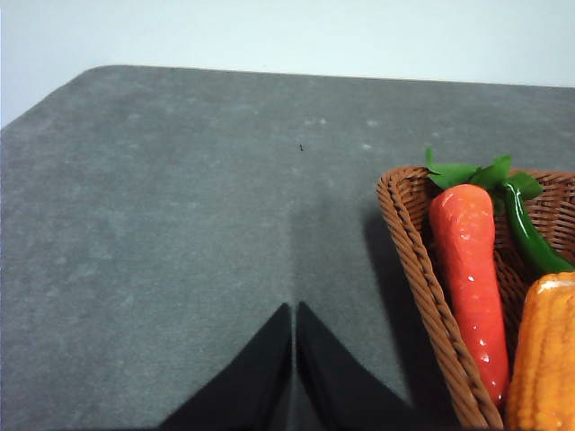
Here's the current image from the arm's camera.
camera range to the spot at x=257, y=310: 0.277 meters
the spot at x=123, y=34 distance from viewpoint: 0.675 meters
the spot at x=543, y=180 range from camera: 0.315 meters
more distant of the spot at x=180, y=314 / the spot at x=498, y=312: the spot at x=180, y=314
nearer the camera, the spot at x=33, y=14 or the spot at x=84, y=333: the spot at x=84, y=333
